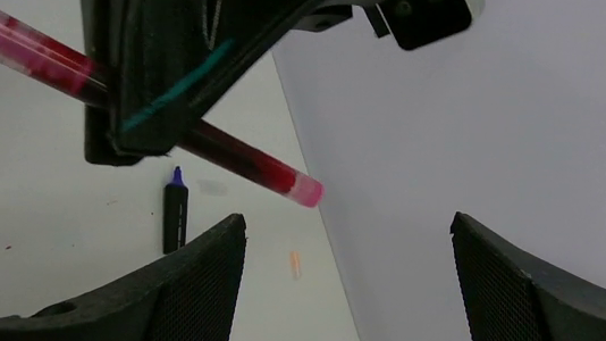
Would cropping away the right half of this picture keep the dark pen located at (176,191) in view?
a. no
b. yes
b. yes
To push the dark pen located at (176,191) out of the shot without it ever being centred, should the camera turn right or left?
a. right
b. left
a. right
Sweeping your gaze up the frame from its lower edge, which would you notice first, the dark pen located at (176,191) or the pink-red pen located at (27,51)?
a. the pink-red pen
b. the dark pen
b. the dark pen
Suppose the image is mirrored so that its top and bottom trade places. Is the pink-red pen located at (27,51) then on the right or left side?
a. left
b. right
a. left
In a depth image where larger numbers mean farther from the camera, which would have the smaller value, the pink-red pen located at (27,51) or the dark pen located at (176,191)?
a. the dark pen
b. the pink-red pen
b. the pink-red pen
